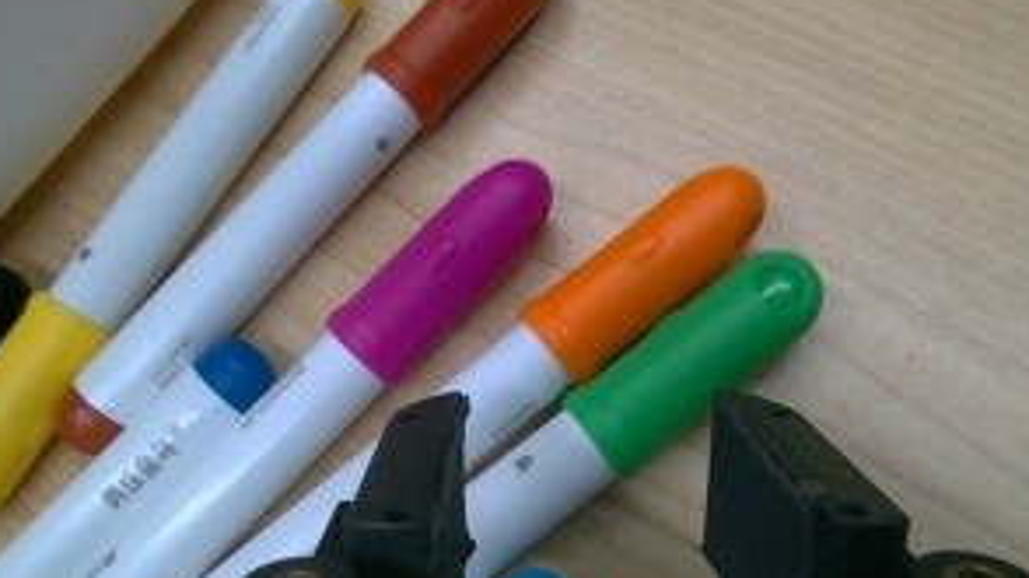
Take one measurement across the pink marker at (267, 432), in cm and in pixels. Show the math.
Physical size: about 1.3 cm
Edges: (249, 414), (303, 468)
Apparent size = sqrt((303 - 249)^2 + (468 - 414)^2) = 76 px
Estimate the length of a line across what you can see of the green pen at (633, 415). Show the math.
Physical size: about 1.6 cm
Edges: (600, 373), (660, 451)
Apparent size = sqrt((660 - 600)^2 + (451 - 373)^2) = 98 px
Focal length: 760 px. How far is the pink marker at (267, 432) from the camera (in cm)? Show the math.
Distance = focal length * physical size / apparent size = 760 * 1.3 / 76 = 13.0 cm
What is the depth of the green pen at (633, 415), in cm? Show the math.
Distance = focal length * physical size / apparent size = 760 * 1.6 / 98 = 12.4 cm
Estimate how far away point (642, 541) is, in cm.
13.1
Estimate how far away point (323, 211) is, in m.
0.146
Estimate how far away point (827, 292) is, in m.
0.137
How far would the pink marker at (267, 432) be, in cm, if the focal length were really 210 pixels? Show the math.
Distance = focal length * physical size / apparent size = 210 * 1.3 / 76 = 3.6 cm
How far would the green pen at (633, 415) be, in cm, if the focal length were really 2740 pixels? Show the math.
Distance = focal length * physical size / apparent size = 2740 * 1.6 / 98 = 44.7 cm
